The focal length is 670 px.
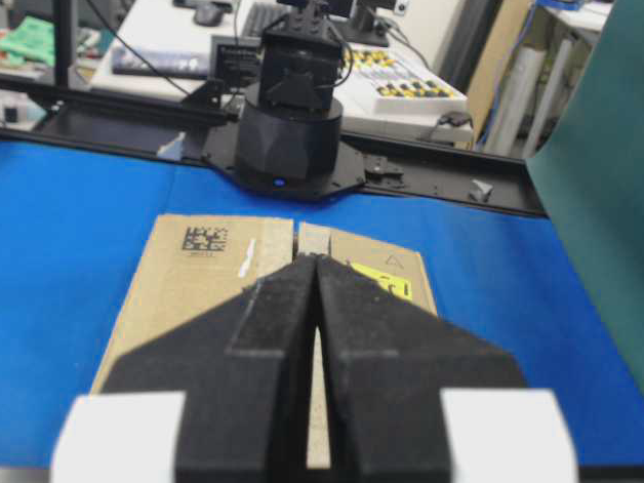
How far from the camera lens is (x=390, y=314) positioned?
0.11m

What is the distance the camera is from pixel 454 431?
0.08 metres

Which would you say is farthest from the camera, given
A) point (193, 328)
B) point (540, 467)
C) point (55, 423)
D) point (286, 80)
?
point (286, 80)

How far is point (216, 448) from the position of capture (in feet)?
0.24

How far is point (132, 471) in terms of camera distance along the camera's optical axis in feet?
0.26

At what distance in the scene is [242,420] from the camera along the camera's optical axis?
74 millimetres

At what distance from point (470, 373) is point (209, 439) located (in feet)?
0.12

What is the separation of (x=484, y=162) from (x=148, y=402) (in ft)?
2.74

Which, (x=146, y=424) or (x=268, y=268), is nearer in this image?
(x=146, y=424)

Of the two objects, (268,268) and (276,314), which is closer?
(276,314)

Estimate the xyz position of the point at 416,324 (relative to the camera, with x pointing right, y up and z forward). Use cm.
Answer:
(1.5, -1.3, 10.4)

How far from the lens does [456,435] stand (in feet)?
0.26

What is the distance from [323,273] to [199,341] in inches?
1.59

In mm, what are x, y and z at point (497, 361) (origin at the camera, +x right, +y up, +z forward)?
(25, -17, 93)

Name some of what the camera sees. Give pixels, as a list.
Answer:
- box (270,266)

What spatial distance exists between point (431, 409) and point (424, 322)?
1.12 inches

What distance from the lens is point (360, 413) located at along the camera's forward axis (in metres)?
0.07

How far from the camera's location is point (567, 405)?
1.685 feet
